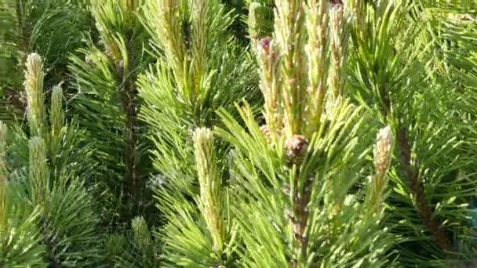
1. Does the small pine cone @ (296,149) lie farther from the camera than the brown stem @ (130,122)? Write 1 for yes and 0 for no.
0
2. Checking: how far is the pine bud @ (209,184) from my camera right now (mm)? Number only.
680
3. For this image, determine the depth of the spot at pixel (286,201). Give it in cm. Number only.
61
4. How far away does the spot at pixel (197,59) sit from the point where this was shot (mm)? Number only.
762
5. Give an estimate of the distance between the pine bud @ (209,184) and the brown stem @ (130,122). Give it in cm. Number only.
25
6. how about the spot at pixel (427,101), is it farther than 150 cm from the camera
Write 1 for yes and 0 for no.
0
